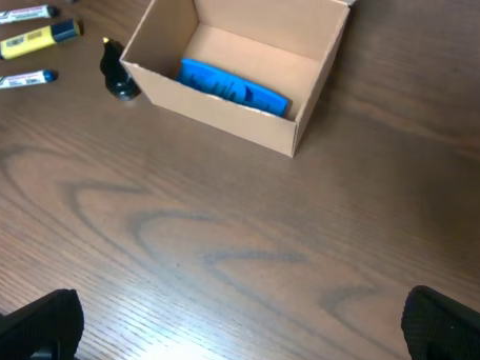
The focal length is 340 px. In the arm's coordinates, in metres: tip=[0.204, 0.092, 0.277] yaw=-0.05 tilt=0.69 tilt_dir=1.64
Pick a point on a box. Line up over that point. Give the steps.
Box: pixel (268, 40)
Spot straight below the gripper: (265, 286)
Gap right in the image ≈ 0.008 m
Gap up in the image ≈ 0.300 m
Image right, in the arm's axes = (cos(yaw), sin(yaw)) = (cos(-0.05), sin(-0.05)) = (0.999, -0.050)
Image up, in the arm's axes = (-sin(yaw), cos(yaw)) = (0.050, 0.999)
Move = gap right × image right + gap up × image up = 0.008 × (0.999, -0.050) + 0.300 × (0.050, 0.999) = (0.023, 0.299) m
Goal = tip + move = (0.204, 0.092) + (0.023, 0.299) = (0.227, 0.391) m
Length of the move = √(0.023² + 0.299²) = 0.300 m
Lined up to begin with (within 0.02 m)? 0.300 ≥ 0.02, so no
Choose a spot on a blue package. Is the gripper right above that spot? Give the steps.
Blue package: pixel (207, 79)
Spot straight below the gripper: (265, 286)
Gap right in the image ≈ -0.067 m
Gap up in the image ≈ 0.242 m
Image right, in the arm's axes = (cos(yaw), sin(yaw)) = (cos(-0.05), sin(-0.05)) = (0.999, -0.050)
Image up, in the arm's axes = (-sin(yaw), cos(yaw)) = (0.050, 0.999)
Move = gap right × image right + gap up × image up = -0.067 × (0.999, -0.050) + 0.242 × (0.050, 0.999) = (-0.055, 0.245) m
Goal = tip + move = (0.204, 0.092) + (-0.055, 0.245) = (0.149, 0.337) m
Length of the move = √((-0.055)² + 0.245²) = 0.251 m
Lined up (within 0.02 m)? 0.251 ≥ 0.02, so no
